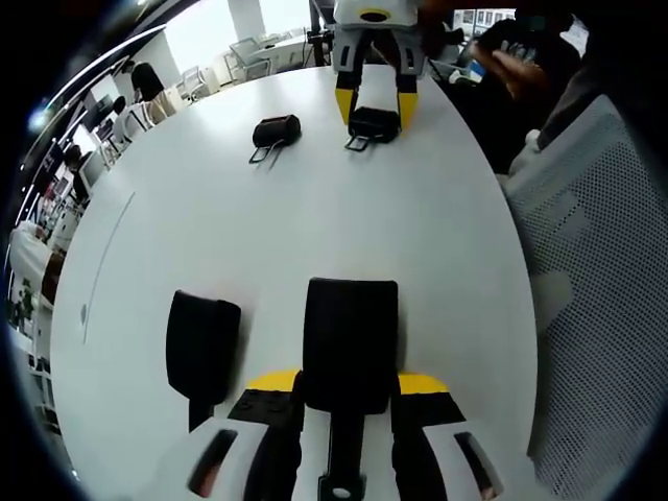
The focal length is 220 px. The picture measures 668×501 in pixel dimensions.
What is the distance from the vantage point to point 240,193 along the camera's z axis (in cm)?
18.9

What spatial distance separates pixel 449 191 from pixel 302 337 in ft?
0.559

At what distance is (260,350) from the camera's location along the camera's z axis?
13.1cm

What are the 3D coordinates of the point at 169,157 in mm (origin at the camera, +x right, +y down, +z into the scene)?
(-296, -182, 252)

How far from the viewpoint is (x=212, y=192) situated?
19.5 centimetres

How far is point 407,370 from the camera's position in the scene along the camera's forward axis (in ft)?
0.399

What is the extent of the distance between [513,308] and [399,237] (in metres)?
0.106

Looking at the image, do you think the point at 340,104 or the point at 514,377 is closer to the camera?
the point at 514,377

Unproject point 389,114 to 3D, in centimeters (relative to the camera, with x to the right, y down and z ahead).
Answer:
(4.9, -16.6, 20.0)

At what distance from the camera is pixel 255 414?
61 mm

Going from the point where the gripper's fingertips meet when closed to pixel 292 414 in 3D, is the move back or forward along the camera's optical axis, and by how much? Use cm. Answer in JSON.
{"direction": "back", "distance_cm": 5.0}

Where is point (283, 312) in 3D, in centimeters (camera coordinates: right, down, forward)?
(-4.1, 3.2, 14.1)

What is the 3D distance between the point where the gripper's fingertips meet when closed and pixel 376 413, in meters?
0.030

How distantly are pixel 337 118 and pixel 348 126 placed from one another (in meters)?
0.046

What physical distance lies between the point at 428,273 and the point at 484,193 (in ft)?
0.364

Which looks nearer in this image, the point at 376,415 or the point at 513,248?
the point at 376,415

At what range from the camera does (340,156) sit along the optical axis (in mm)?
201

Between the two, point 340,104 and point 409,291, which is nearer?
point 409,291

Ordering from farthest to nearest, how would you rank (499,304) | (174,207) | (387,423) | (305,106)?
(305,106) > (174,207) > (499,304) > (387,423)

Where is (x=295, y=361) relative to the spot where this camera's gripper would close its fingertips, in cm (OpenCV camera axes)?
(-3.4, 0.2, 1.2)

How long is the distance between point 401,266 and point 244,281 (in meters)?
0.113

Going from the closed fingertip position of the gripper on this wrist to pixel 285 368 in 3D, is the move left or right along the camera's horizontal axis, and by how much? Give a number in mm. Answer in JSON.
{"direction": "left", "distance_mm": 41}

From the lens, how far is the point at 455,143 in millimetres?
208

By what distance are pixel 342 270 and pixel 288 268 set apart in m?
0.039

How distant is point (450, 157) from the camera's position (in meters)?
0.197

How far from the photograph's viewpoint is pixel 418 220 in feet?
0.540

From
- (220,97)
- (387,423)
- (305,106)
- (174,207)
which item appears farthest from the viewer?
(220,97)
